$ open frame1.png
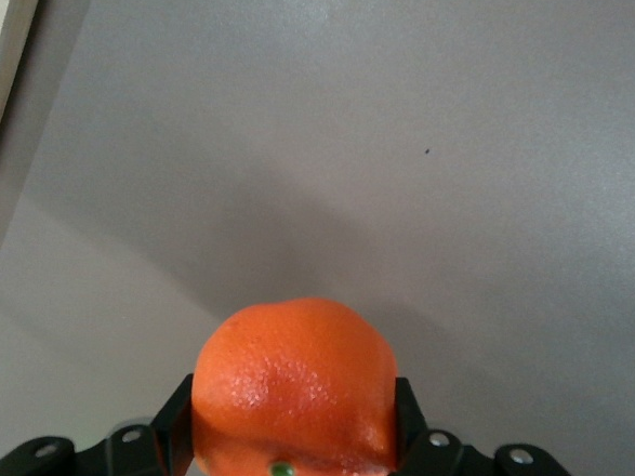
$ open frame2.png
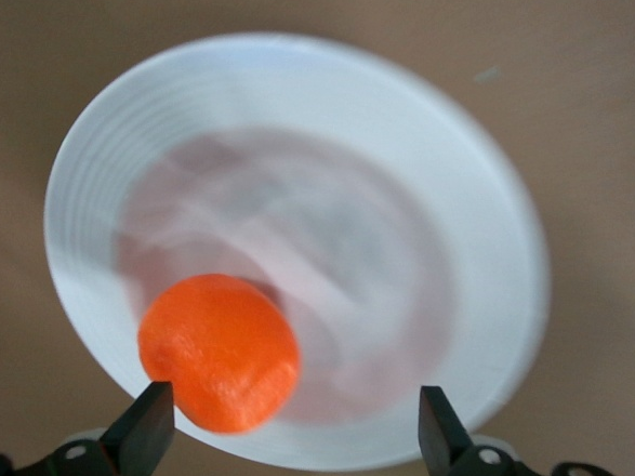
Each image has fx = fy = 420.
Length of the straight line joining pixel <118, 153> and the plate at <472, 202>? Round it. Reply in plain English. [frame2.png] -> About 0.14 m, straight-line.
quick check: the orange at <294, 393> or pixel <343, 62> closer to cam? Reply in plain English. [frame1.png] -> The orange at <294, 393> is nearer the lens.
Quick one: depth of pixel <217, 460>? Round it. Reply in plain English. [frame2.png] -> About 0.28 m.
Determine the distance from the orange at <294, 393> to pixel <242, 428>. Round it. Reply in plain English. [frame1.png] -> It's about 0.02 m.
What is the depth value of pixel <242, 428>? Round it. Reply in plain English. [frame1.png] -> Approximately 0.12 m.
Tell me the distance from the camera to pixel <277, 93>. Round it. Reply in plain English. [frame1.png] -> 0.20 m or so.
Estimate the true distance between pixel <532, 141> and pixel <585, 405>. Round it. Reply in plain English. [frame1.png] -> Around 0.14 m.
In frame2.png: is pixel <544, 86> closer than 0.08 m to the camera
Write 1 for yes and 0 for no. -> 0
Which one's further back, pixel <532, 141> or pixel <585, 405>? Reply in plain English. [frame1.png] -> Pixel <585, 405>.
